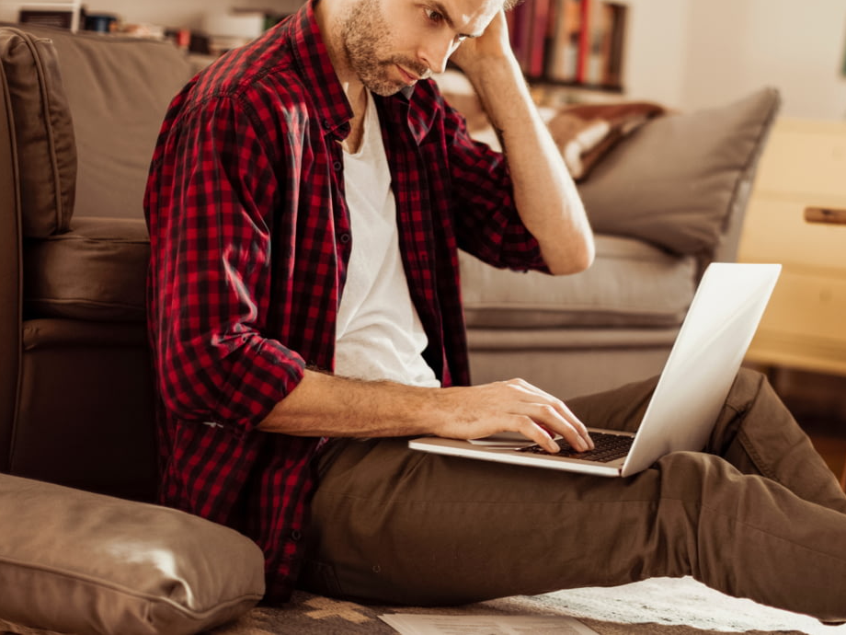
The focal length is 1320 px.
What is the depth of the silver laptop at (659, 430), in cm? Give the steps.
Edges: (454, 456), (779, 266)
Real size ≈ 38.0 cm
Size in pixels = √((779 - 454)² + (456 - 266)²) = 376 px
Distance = focal length × real size / size in pixels = 1320 × 38.0 / 376 = 133.4 cm
